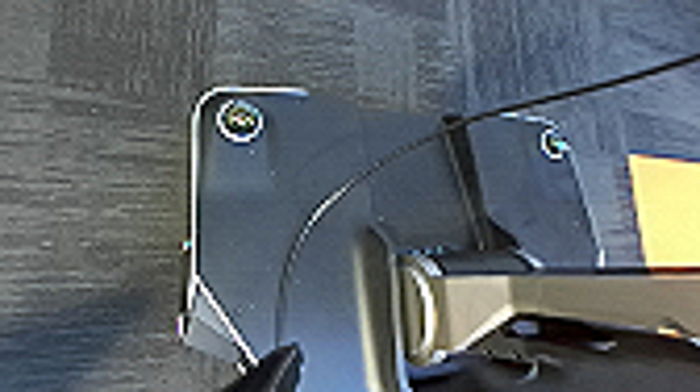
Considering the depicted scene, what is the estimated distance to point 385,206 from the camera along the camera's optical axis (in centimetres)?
58.7

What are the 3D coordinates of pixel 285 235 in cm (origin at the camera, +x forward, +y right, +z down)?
(49.3, -7.9, 3.9)

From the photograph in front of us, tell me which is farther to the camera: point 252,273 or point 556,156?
point 556,156

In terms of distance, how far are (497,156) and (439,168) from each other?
0.118m

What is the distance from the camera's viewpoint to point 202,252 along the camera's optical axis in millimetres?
449

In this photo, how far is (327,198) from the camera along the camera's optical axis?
20.97 inches

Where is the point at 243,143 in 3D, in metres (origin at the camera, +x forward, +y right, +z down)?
(0.499, -0.135, -0.083)

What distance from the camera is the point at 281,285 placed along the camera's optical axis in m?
0.472

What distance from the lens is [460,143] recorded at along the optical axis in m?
0.659

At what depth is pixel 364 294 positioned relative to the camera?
496 mm

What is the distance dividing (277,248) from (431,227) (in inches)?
10.27

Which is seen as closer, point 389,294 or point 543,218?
point 389,294

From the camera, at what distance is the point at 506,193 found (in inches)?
26.07

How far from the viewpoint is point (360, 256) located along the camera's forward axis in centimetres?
52.1

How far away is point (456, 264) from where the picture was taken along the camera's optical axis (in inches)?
17.52

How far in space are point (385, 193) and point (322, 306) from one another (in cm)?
20.7

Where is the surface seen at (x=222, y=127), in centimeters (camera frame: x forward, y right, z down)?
(48.5, -15.9, -10.2)

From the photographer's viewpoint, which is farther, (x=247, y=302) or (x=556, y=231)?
(x=556, y=231)

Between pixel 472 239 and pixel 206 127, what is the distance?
440 mm

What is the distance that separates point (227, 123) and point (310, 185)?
138mm

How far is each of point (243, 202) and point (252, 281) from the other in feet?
0.335
